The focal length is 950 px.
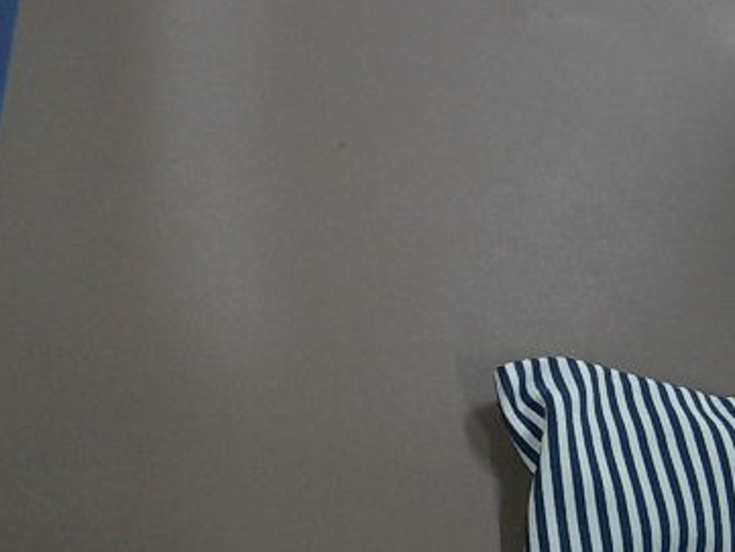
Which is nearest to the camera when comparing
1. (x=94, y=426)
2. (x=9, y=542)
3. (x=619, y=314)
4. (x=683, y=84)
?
(x=9, y=542)

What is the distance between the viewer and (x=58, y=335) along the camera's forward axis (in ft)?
0.989

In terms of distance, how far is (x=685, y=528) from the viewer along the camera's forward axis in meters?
0.287

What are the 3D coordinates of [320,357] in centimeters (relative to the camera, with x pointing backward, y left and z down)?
(-31.2, 1.5, 2.7)

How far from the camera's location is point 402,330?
1.058ft

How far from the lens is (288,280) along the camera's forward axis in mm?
326

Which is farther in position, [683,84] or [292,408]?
[683,84]

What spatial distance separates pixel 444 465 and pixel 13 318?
0.140 m

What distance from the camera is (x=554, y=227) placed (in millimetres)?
358

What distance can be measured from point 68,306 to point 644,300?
0.657 ft

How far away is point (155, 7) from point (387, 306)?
15.2 cm

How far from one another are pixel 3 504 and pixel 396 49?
8.96 inches

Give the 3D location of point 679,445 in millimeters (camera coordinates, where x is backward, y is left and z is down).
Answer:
(-305, -104, 56)

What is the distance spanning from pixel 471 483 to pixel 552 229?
11.0 cm

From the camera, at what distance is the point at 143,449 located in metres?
0.286

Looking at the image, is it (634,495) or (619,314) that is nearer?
(634,495)

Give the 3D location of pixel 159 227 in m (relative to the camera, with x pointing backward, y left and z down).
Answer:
(-0.329, 0.069, -0.016)

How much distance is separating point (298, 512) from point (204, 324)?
70mm

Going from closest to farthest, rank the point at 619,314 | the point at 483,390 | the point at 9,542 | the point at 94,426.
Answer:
the point at 9,542 < the point at 94,426 < the point at 483,390 < the point at 619,314

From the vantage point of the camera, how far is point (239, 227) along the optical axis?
0.334 m

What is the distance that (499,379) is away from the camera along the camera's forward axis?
312mm

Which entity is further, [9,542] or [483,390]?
[483,390]

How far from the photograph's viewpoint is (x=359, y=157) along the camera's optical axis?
360 mm
